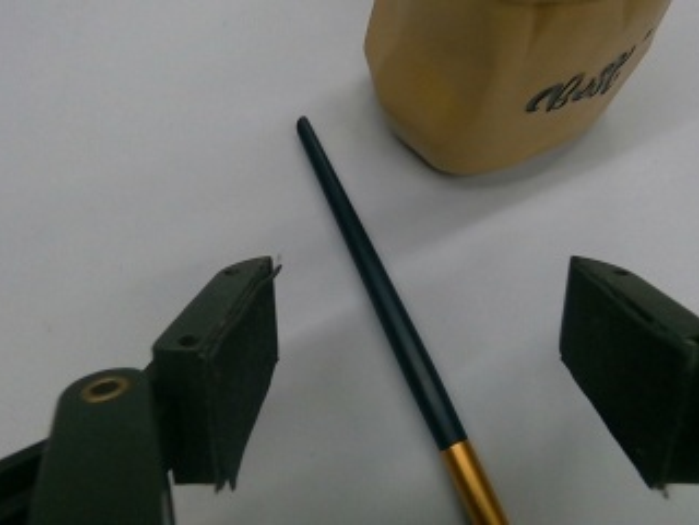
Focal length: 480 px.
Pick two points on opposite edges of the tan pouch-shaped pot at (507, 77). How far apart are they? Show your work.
Real size ≈ 7.0 cm
Edge pixels: (374, 87), (619, 87)
Size in pixels = 619 − 374 = 245 px
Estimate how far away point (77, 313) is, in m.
0.133
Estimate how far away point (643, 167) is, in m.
0.152
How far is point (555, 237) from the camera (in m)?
0.141
